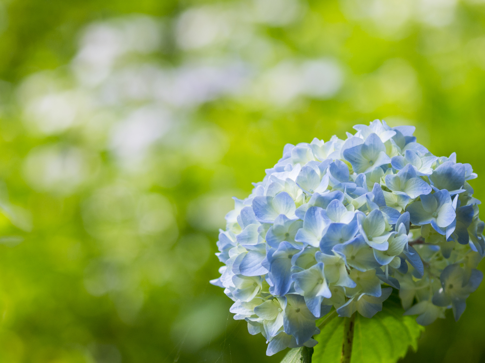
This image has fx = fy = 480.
Checking: how far is the pale blue floret at (312, 287) from my camera right now in cm? Round it. Reply in plain English.

It's about 28 cm away.

